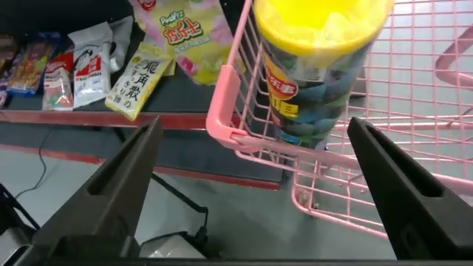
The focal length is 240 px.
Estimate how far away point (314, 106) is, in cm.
17.4
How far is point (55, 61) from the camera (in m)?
0.70
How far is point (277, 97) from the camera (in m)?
0.18
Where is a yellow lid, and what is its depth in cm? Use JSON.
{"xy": [324, 28], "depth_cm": 11.4}
